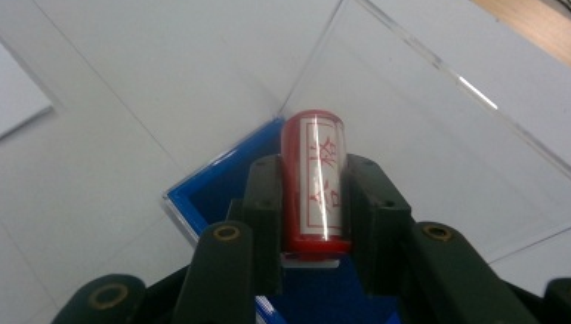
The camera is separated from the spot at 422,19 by 11.0 inches.
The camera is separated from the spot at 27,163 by 7.4 inches.
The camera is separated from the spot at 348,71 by 7.6 inches.
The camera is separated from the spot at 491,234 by 8.0 inches.
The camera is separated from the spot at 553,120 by 10.0 inches.
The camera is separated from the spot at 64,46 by 8.9 inches.
